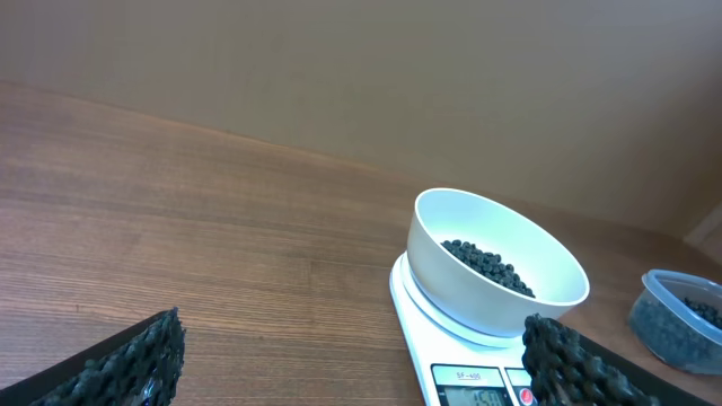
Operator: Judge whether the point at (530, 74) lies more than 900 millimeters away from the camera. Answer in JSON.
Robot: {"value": false}
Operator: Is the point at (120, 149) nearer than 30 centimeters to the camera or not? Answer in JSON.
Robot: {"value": false}
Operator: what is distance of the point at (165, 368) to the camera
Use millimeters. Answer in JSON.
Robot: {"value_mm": 87}
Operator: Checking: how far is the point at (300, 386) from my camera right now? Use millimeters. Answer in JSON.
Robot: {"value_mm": 264}
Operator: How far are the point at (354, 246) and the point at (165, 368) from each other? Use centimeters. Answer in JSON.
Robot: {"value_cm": 34.6}
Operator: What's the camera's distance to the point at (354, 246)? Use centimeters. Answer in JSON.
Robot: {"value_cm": 43.1}
